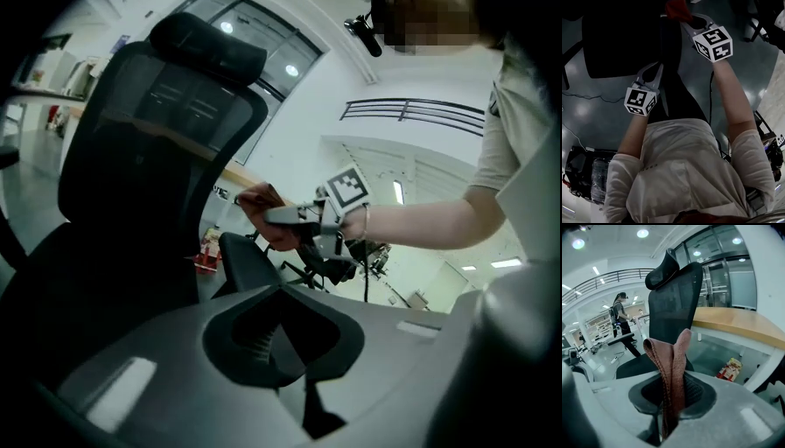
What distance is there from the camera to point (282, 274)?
133.7 centimetres

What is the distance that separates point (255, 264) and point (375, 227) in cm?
21.8

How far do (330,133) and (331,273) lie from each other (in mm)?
3009

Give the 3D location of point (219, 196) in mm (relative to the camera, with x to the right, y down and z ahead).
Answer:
(-1078, -467, 2262)

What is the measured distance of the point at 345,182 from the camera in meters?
0.195

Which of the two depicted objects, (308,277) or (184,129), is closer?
(184,129)

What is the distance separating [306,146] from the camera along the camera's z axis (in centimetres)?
275.7

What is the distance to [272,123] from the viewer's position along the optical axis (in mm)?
2280

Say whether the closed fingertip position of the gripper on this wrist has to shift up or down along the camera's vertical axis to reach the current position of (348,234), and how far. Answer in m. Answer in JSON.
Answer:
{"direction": "up", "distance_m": 0.032}

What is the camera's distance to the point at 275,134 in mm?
2419

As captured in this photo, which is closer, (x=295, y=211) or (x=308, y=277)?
(x=295, y=211)

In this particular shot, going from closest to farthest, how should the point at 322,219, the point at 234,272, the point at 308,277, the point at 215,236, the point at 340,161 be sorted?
the point at 234,272, the point at 322,219, the point at 215,236, the point at 308,277, the point at 340,161

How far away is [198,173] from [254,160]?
2.512 meters

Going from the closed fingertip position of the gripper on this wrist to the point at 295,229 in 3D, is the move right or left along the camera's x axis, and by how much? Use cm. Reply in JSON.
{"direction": "right", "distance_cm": 2.8}

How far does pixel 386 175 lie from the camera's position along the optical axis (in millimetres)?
2823

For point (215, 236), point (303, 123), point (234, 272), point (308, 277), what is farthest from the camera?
point (303, 123)

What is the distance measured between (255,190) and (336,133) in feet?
10.375

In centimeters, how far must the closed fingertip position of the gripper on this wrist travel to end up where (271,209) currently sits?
16.3

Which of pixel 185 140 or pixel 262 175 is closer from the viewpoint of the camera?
pixel 185 140

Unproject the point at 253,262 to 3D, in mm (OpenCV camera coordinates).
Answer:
(-44, 71, 223)

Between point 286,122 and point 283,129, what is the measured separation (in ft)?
0.561

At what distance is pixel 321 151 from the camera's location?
2.960 meters

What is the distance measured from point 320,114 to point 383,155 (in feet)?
5.512

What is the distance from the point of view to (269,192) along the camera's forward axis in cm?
24.4

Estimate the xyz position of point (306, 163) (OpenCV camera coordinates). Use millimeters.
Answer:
(656, -1401, 2961)

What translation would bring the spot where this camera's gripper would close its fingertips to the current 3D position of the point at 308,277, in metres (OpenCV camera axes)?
(0.278, 0.478, 1.109)

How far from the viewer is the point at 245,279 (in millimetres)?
175
